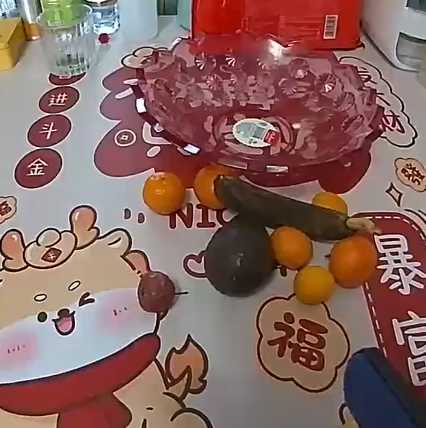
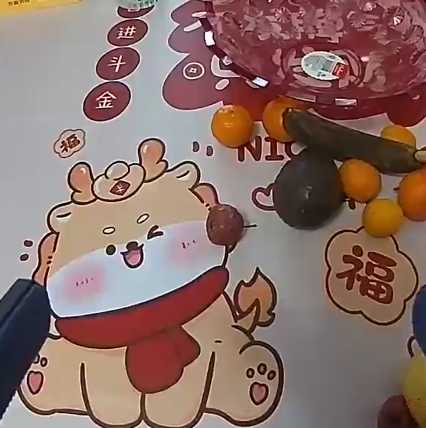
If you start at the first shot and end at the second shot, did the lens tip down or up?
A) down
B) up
A) down
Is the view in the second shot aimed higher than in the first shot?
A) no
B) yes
A) no
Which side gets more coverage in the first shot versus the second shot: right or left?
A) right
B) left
A) right
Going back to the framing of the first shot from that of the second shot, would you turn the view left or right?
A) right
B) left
A) right
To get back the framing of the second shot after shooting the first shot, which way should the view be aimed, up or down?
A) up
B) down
B) down
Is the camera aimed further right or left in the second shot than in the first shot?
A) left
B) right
A) left
